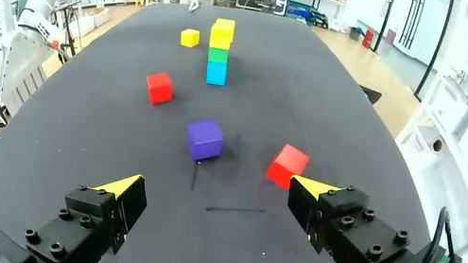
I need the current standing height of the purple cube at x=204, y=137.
~29 millimeters.
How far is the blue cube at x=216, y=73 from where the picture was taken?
~312 millimeters.
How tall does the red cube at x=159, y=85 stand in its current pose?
~29 millimeters.
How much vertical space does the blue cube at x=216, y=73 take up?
~29 millimeters.
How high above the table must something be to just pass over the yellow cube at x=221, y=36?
~89 millimeters.
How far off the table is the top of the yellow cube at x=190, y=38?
~29 millimeters.
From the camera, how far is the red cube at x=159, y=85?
~257 millimeters.
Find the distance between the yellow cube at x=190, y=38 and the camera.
~412 millimeters.
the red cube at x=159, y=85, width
~32 millimeters.
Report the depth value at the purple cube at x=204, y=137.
~197 millimeters.
